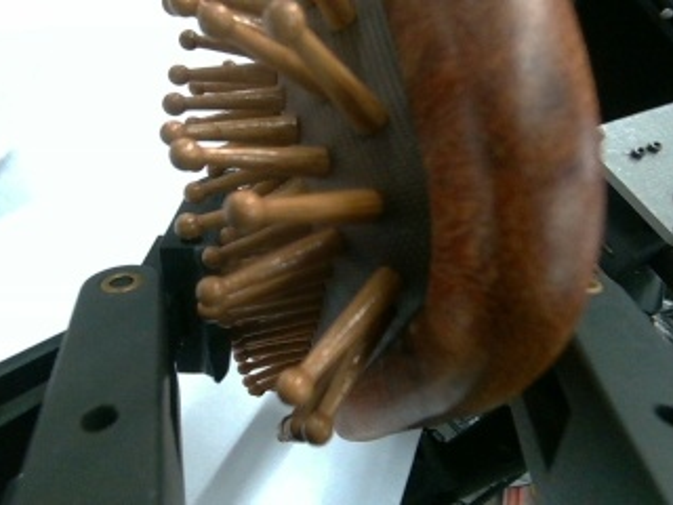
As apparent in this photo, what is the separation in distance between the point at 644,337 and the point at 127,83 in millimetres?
357

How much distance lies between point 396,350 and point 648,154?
0.568 ft

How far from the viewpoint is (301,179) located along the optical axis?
8.6 centimetres

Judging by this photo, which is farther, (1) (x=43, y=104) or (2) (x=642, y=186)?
(1) (x=43, y=104)

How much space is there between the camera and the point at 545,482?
78 mm

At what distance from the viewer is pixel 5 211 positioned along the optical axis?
0.216 m

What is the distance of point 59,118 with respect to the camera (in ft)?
0.886

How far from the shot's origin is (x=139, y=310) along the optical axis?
2.87 inches

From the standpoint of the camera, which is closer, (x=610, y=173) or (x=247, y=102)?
(x=247, y=102)

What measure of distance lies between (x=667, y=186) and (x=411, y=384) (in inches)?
6.68

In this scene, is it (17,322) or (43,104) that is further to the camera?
(43,104)

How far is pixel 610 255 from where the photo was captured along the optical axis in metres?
0.210

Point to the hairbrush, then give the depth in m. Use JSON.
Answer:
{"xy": [482, 211], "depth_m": 0.054}

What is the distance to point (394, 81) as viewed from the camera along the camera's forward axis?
67 mm

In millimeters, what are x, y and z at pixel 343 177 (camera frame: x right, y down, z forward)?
(1, -13, 80)

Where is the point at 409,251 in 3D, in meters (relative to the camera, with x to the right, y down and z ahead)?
(0.011, 0.000, 0.072)

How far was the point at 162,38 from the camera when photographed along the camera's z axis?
393 millimetres

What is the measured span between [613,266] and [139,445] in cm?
21.5
